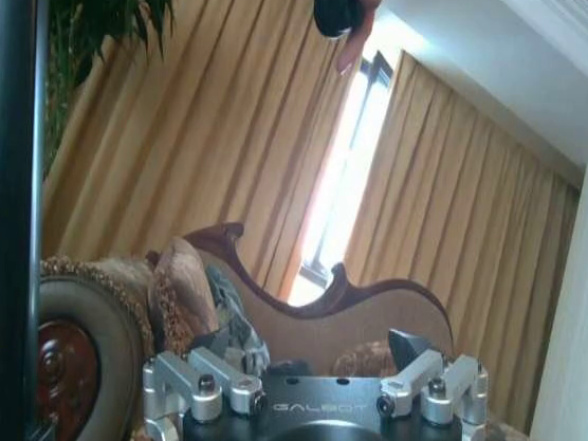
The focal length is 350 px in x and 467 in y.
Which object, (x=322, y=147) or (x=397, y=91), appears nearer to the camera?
(x=322, y=147)

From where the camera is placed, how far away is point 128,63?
217.2cm

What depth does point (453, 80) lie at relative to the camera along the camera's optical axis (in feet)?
9.18

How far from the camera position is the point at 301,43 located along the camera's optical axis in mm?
2477

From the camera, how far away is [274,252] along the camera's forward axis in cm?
230.2

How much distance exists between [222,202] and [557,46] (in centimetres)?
219.9

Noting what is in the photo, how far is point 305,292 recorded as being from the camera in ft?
7.78

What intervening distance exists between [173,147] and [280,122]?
0.72 metres

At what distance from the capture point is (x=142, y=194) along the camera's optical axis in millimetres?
2098

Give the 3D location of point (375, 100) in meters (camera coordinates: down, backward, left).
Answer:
(-0.700, -2.700, -0.640)

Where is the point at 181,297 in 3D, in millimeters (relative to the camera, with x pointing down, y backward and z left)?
(147, -874, 287)

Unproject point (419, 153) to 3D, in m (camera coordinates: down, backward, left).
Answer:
(-0.394, -2.718, -0.987)

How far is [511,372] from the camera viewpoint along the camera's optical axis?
9.895 feet

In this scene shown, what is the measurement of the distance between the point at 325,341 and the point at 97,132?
1.64 meters

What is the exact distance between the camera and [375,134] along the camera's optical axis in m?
2.66

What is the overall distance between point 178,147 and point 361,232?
134.4 centimetres

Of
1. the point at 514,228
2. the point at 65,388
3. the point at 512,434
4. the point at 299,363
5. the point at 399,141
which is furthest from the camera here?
the point at 514,228

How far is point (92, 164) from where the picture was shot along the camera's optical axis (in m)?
2.04

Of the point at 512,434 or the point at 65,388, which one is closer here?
the point at 65,388

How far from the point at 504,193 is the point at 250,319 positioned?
2.43 metres

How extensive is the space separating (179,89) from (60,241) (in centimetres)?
97.4

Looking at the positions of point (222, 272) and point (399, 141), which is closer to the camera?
point (222, 272)

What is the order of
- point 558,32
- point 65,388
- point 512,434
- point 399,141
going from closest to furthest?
point 65,388
point 512,434
point 558,32
point 399,141
